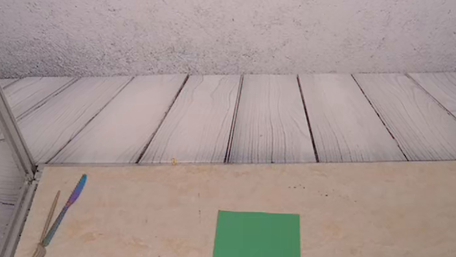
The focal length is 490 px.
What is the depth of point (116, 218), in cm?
113.2
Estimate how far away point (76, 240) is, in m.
1.09
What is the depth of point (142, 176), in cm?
122.8
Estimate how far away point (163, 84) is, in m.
1.10
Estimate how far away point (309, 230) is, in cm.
112.1
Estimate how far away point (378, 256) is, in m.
1.06
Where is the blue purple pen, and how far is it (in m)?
(80, 184), 1.210 m
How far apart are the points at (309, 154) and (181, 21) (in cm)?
46.8
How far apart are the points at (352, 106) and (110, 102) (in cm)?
56.5
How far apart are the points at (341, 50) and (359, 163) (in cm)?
32.3
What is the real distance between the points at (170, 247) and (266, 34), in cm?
49.5
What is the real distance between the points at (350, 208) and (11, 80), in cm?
82.1
